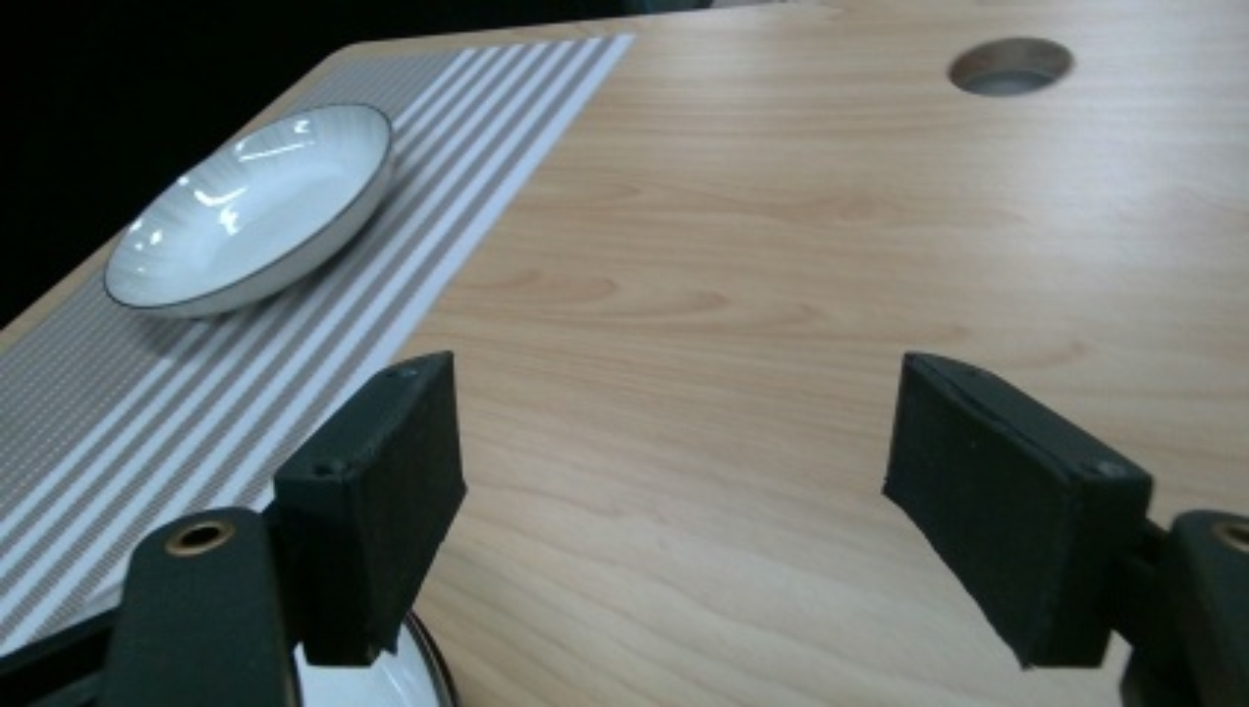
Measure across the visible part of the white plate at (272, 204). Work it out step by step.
Actual span ≈ 17.1 cm
Edges: (109, 295), (390, 144)
Span in the image = sqrt((390 - 109)^2 + (295 - 144)^2) = 319 px
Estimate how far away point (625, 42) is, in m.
0.423
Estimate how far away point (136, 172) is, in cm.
77.2
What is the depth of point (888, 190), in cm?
26.4
